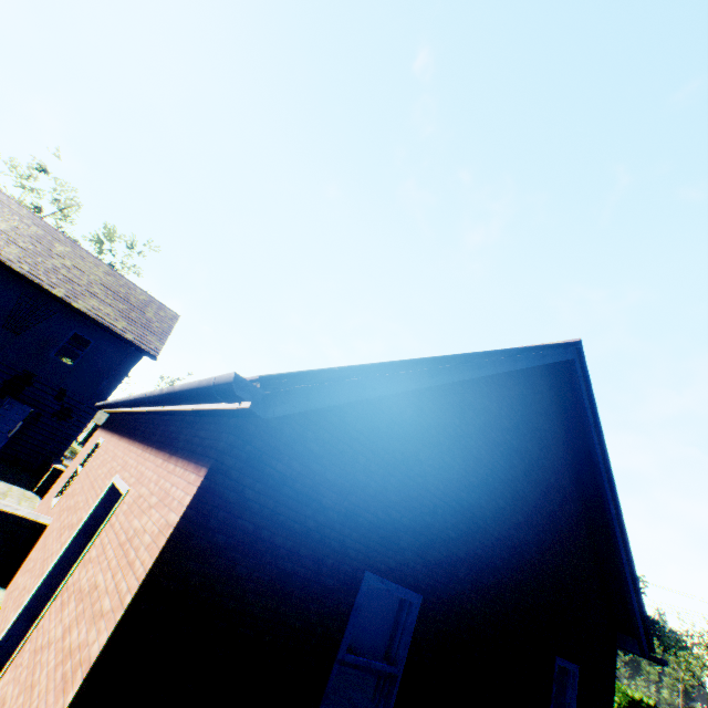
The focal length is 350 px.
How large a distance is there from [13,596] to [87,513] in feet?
5.58

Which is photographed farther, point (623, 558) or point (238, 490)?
point (623, 558)

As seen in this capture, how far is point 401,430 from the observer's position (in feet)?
14.4

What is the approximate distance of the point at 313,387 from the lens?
305 centimetres

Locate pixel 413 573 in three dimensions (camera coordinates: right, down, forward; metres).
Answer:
(0.71, 2.62, 4.23)

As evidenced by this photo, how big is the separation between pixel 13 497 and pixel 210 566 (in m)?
11.9

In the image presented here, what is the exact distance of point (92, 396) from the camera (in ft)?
56.5

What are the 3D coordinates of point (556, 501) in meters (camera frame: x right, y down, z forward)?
(3.95, 2.87, 6.89)

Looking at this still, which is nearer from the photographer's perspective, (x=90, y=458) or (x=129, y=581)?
(x=129, y=581)

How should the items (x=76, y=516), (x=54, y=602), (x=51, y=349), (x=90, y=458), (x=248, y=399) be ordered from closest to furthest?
1. (x=248, y=399)
2. (x=54, y=602)
3. (x=76, y=516)
4. (x=90, y=458)
5. (x=51, y=349)

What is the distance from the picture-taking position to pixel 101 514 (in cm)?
492

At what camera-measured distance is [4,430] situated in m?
14.9

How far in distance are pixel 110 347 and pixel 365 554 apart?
62.8ft

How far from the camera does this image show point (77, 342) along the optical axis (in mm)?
25188

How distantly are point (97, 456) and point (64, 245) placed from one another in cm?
1942

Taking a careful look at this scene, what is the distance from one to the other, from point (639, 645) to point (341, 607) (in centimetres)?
819

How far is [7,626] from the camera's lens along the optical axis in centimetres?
436

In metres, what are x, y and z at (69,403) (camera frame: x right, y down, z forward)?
(-13.48, 2.33, 16.75)

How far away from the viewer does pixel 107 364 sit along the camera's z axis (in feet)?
58.7

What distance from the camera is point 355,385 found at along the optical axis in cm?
335

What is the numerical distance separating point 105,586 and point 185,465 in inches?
42.5

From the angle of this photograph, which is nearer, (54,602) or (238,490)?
(238,490)

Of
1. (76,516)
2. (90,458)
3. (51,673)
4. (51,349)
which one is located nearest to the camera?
(51,673)
